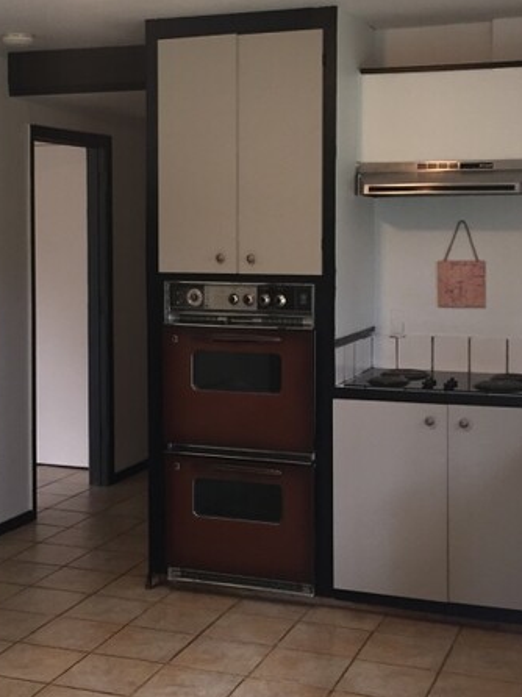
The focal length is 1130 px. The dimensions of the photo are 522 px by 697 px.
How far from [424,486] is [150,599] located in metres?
1.18

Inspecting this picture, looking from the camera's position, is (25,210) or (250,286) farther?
(25,210)

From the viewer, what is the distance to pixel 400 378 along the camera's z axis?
14.3 ft

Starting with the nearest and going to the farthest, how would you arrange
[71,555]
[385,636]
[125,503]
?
1. [385,636]
2. [71,555]
3. [125,503]

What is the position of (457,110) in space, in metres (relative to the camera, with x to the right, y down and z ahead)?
(0.74, -0.90, 4.26)

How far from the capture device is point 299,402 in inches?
170

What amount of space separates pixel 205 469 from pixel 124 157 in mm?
2422

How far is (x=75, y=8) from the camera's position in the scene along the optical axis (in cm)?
411

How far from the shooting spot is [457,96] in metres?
4.26

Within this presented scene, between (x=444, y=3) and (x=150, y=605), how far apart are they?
8.31ft

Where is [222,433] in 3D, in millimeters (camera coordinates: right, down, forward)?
(-151, 332, 4448)

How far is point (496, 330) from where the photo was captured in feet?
15.0

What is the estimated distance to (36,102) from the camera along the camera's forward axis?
5.37 m

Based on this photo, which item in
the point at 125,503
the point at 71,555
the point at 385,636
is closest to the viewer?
the point at 385,636

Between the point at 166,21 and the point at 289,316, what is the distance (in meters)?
1.24

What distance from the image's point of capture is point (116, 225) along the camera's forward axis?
6.21 meters

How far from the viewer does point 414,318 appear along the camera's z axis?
471 centimetres

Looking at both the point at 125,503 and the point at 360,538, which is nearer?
the point at 360,538

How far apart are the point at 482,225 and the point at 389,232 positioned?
38cm

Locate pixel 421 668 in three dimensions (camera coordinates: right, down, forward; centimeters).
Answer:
(53, 106, 385)

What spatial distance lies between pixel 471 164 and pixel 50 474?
341cm

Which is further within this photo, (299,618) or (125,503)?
(125,503)

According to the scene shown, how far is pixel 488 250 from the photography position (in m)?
4.57
